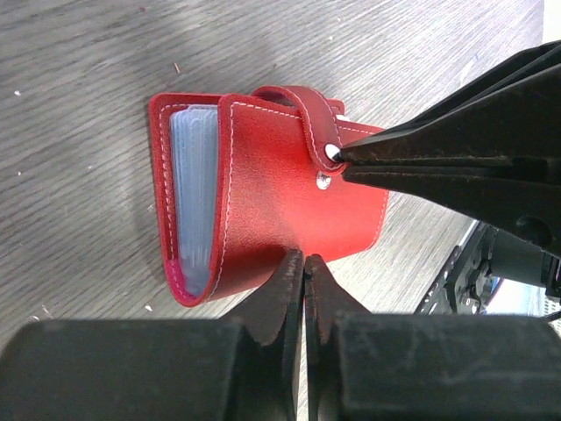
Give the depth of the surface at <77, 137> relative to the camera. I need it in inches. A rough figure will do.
Roughly 5 in
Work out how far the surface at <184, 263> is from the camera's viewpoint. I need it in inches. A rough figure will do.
Roughly 5 in
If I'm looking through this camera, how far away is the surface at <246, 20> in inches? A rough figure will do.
Roughly 6 in
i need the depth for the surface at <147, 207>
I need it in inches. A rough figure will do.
Roughly 5 in
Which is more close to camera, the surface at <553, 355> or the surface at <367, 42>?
The surface at <553, 355>
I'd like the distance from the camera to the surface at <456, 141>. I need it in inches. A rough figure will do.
Roughly 4 in
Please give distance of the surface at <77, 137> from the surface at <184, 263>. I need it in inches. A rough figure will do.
Roughly 2 in
